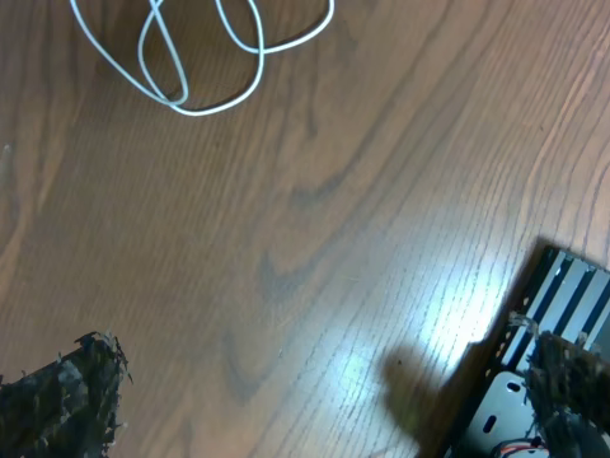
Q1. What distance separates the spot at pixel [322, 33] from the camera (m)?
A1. 0.317 metres

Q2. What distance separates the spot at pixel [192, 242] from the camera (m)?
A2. 0.338 metres

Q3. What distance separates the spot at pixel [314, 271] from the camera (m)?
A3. 0.338 metres

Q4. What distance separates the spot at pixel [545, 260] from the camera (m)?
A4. 0.316 metres

